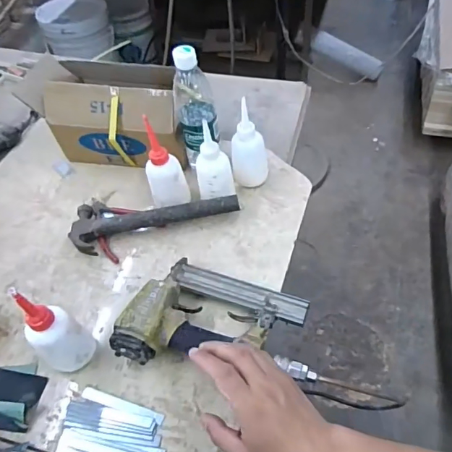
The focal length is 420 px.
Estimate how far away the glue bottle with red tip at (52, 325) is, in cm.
53.3
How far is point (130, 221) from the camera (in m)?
0.70
